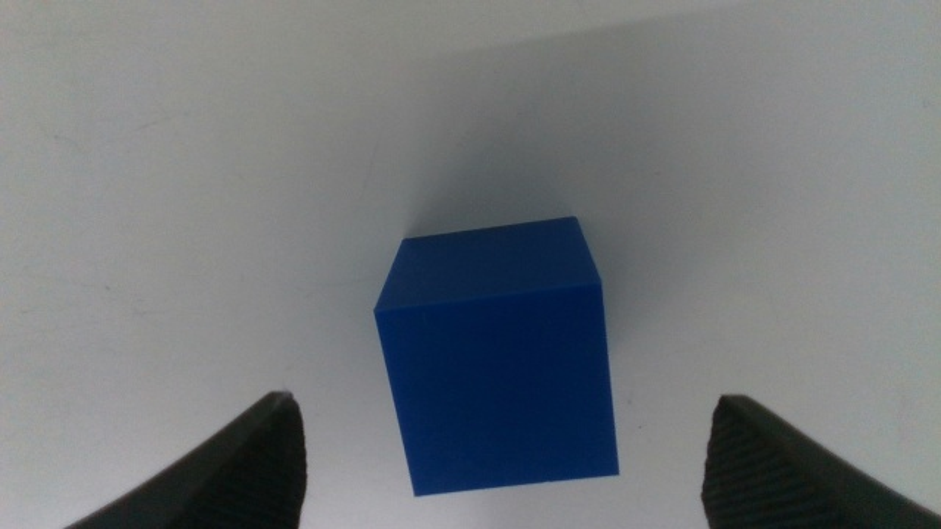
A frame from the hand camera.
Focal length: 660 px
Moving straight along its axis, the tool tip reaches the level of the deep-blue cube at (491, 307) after 2.6 centimeters.
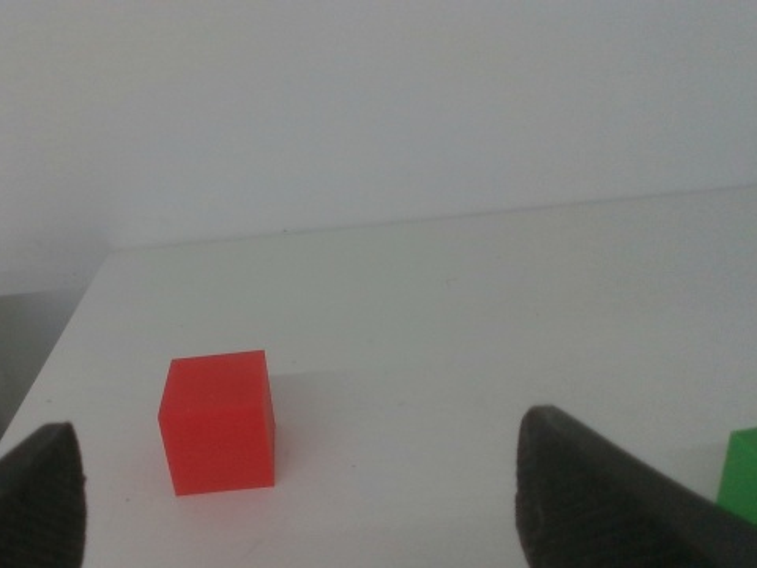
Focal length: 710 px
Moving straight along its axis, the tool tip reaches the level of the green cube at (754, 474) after 13.0 centimeters.
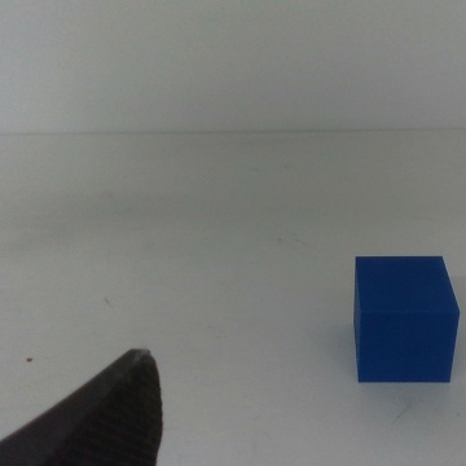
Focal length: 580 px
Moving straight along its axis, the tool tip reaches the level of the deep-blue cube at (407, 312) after 16.3 centimeters.
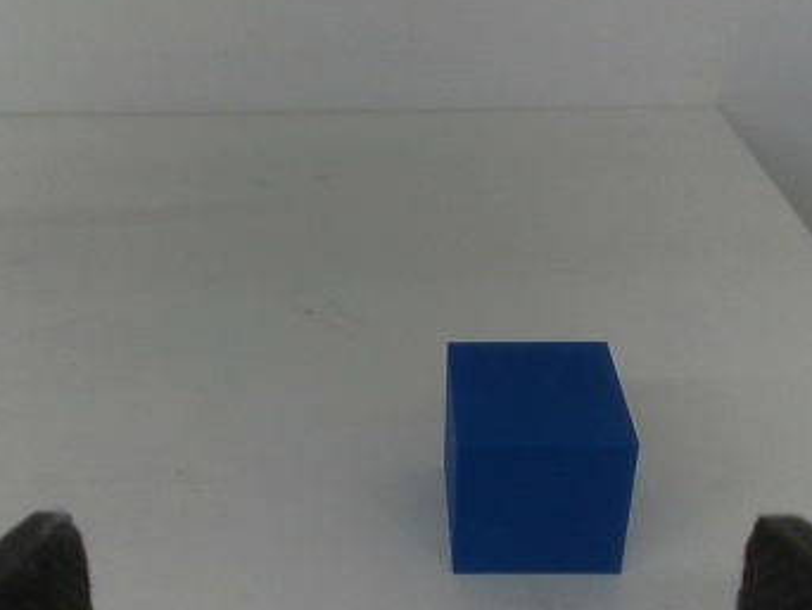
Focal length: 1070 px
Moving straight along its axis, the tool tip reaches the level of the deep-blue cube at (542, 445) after 16.3 centimeters.
